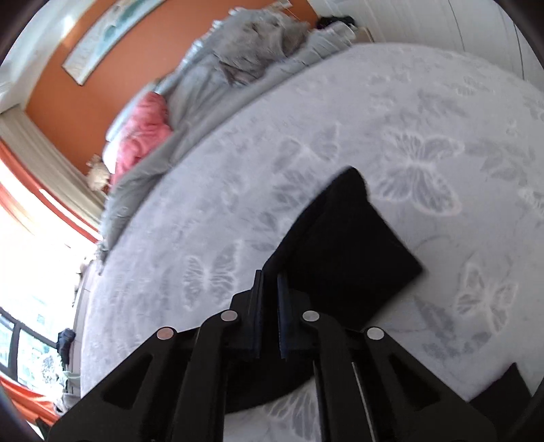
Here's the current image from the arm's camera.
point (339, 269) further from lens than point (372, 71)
No.
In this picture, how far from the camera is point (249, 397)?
About 13.7 centimeters.
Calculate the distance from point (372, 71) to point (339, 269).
About 53.4 centimeters.
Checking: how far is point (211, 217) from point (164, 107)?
About 92.9 centimeters.
